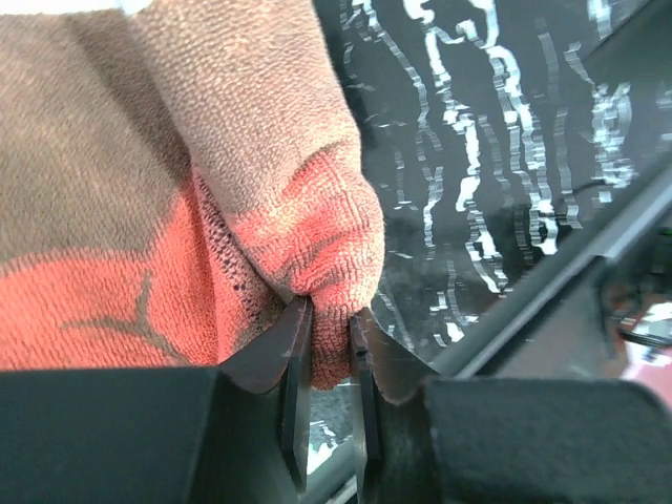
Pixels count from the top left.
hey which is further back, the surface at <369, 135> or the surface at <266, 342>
The surface at <369, 135>.

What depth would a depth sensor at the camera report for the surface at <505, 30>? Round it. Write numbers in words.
Twenty-four centimetres.

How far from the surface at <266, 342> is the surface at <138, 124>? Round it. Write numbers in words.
Eight centimetres.

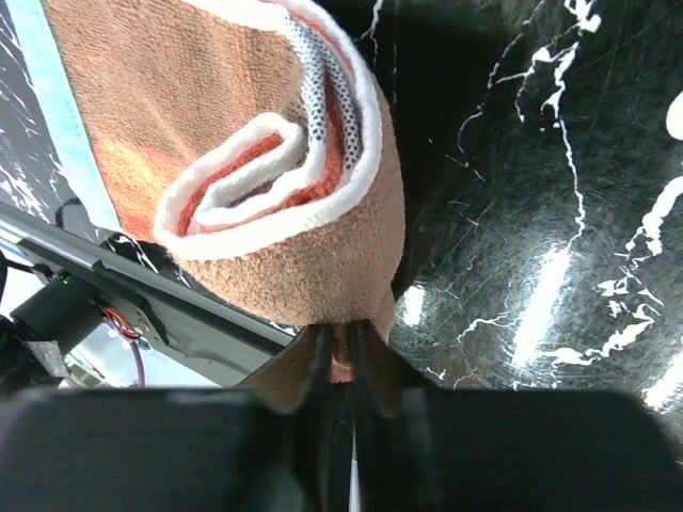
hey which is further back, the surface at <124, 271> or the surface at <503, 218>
The surface at <124, 271>.

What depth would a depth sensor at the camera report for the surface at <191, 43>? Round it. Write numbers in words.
Thirteen centimetres.

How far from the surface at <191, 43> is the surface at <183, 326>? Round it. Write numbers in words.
Twenty-nine centimetres.

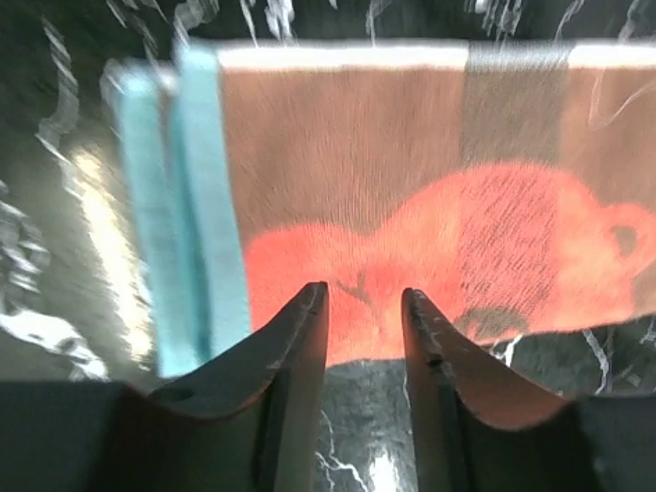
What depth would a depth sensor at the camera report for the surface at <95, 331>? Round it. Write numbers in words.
Twenty-three centimetres.

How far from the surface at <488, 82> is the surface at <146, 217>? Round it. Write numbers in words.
Fourteen centimetres.

